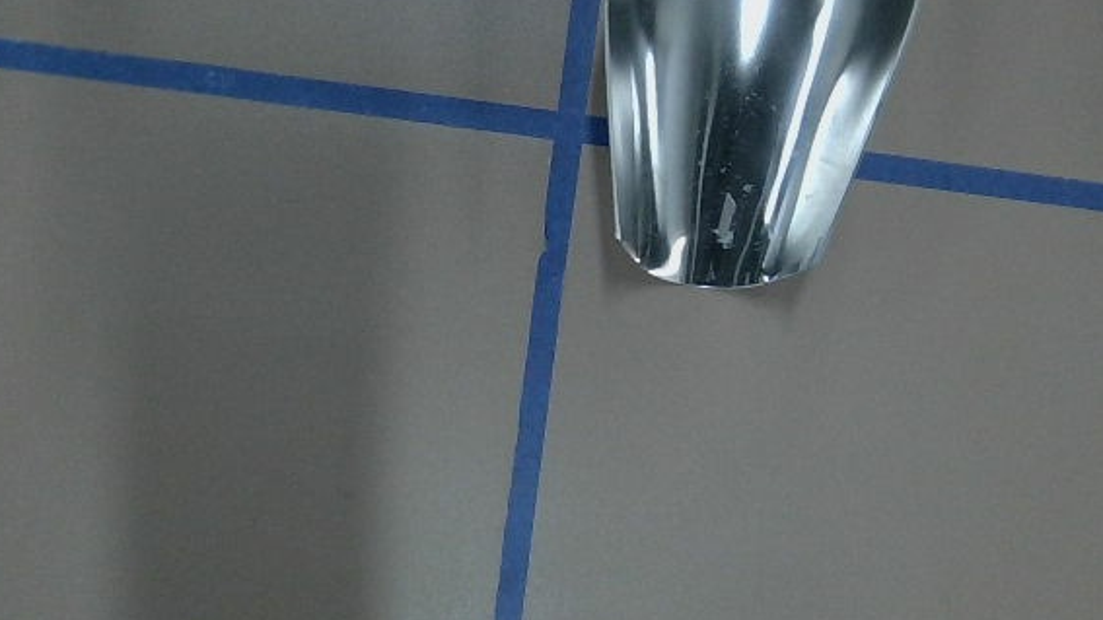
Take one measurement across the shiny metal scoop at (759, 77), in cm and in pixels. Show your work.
Real size ≈ 8.9 cm
Endpoints: (605, 77), (891, 77)
Size in the image = 891 − 605 = 286 px
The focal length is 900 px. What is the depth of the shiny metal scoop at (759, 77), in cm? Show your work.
Depth = focal length × real size / size in the image = 900 × 8.9 / 286 = 28.0 cm
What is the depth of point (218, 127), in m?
0.307
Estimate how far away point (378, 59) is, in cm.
30.8
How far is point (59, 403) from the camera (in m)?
0.311
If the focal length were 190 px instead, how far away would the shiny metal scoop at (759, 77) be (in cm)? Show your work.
Depth = focal length × real size / size in the image = 190 × 8.9 / 286 = 5.9 cm
